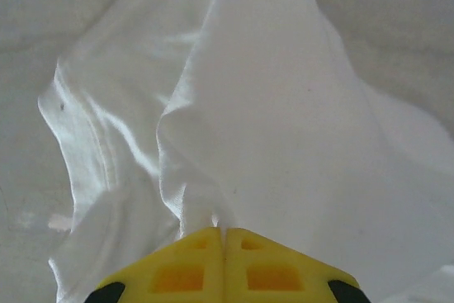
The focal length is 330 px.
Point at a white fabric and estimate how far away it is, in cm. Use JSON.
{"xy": [248, 141], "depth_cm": 20.1}
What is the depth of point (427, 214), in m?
0.252
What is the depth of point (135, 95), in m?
0.193
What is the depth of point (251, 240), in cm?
8.2
